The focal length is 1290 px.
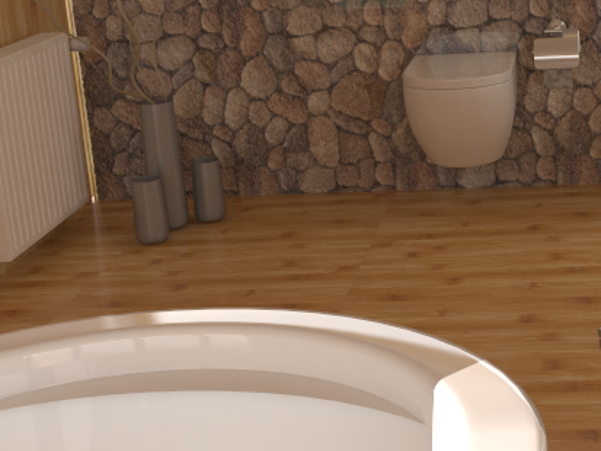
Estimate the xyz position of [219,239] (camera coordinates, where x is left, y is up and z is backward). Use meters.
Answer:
(0.27, -0.05, -4.41)

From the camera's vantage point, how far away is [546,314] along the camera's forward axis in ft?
11.3

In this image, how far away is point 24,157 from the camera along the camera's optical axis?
13.6ft

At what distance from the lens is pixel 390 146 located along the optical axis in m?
4.73

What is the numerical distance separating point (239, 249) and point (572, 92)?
132cm

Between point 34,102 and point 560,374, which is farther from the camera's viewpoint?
point 34,102

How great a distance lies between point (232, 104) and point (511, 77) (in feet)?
3.69

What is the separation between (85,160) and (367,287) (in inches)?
62.9

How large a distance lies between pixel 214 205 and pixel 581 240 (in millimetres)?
1314

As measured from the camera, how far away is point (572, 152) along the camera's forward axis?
4603 millimetres

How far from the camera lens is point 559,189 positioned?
462 centimetres

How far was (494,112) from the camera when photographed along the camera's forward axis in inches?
164

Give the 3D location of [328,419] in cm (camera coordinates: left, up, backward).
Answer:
(-3, -23, -157)

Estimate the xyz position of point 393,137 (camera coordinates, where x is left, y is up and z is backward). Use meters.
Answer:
(-0.34, 0.32, -4.72)

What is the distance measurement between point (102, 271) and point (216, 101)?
93cm

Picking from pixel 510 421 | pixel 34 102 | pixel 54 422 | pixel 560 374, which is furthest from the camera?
pixel 34 102

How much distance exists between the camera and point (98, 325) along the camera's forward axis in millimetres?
1671

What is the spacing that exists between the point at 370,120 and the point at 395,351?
327 cm

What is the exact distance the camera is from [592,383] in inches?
118

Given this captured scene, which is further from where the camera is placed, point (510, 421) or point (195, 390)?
point (195, 390)

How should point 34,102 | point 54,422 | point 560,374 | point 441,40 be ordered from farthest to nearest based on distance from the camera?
point 441,40, point 34,102, point 560,374, point 54,422

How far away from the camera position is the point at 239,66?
4.76 meters

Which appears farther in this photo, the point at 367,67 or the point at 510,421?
the point at 367,67
